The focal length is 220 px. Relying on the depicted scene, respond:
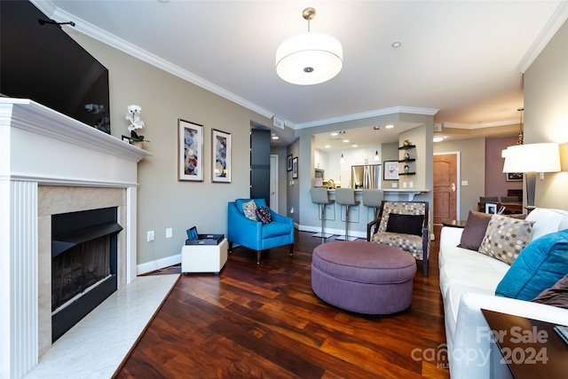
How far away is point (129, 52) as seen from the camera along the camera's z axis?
2428 mm

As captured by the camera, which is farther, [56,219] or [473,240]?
[473,240]

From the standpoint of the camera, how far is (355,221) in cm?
473

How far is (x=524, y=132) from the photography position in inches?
110

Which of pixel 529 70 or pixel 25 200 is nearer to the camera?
pixel 25 200

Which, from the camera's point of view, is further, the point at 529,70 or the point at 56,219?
the point at 529,70

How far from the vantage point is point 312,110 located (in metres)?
4.31

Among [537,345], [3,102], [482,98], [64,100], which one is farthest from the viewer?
[482,98]

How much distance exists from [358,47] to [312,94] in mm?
1222

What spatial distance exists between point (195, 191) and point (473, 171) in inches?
267

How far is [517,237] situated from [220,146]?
3.39 meters

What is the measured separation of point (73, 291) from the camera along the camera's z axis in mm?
1664

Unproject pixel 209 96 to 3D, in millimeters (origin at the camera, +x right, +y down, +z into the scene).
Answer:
(-1093, -1375, 3287)

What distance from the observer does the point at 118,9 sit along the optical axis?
1.93 m

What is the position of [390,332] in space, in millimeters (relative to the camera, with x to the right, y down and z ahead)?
(734, 989, 1543)

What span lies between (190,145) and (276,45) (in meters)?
1.63

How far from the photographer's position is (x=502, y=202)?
517 cm

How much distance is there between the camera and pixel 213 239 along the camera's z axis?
2.74 m

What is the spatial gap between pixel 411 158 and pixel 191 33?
4.37 metres

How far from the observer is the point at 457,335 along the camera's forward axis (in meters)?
0.86

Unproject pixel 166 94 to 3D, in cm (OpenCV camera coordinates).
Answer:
(-146, -118, 276)

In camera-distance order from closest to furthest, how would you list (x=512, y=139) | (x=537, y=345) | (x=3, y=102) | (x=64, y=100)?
(x=537, y=345), (x=3, y=102), (x=64, y=100), (x=512, y=139)

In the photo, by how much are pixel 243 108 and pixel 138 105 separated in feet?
5.60
